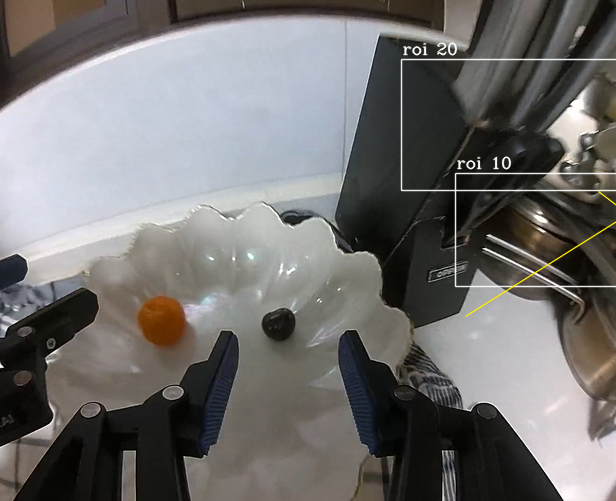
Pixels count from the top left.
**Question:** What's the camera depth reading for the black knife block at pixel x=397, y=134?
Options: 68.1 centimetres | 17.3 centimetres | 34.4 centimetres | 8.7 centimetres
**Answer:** 17.3 centimetres

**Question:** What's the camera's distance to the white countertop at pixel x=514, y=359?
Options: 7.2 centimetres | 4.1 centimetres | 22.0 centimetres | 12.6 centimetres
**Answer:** 22.0 centimetres

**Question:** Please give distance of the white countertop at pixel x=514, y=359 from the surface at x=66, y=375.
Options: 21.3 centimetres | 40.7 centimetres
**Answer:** 40.7 centimetres

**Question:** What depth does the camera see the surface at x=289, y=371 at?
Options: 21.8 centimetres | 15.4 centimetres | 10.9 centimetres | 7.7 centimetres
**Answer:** 21.8 centimetres

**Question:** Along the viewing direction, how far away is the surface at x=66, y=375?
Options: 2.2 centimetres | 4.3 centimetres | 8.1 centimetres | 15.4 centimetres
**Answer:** 15.4 centimetres

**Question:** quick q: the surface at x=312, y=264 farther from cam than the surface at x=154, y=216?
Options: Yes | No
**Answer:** No

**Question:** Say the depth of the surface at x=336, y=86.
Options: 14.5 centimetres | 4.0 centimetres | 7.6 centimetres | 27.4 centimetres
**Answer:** 27.4 centimetres

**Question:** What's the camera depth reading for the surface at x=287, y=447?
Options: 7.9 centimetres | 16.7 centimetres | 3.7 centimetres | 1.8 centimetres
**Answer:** 16.7 centimetres

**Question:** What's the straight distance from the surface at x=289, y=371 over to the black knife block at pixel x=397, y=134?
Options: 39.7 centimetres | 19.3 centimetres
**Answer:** 19.3 centimetres

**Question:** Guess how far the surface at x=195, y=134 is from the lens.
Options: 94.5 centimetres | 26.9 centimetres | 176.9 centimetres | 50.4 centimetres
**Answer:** 26.9 centimetres

